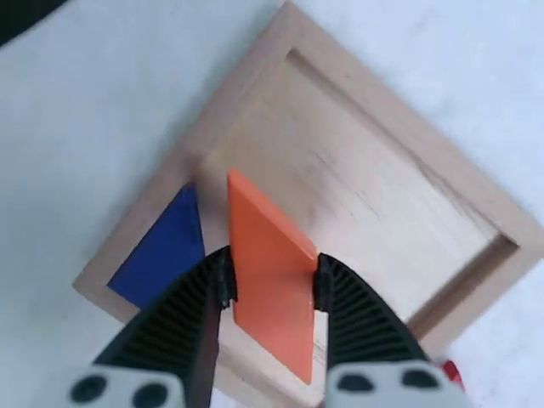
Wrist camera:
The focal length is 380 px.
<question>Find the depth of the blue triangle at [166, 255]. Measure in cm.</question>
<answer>13.8 centimetres</answer>
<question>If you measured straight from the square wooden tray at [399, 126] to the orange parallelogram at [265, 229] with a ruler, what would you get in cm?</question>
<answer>5.6 centimetres</answer>
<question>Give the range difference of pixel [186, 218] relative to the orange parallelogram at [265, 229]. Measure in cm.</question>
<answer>2.3 centimetres</answer>
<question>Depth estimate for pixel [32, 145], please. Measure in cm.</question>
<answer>13.2 centimetres</answer>
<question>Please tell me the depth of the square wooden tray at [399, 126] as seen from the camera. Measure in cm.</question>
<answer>12.6 centimetres</answer>
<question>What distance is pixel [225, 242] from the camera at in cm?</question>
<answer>13.9 centimetres</answer>
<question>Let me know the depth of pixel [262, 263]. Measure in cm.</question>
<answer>11.7 centimetres</answer>
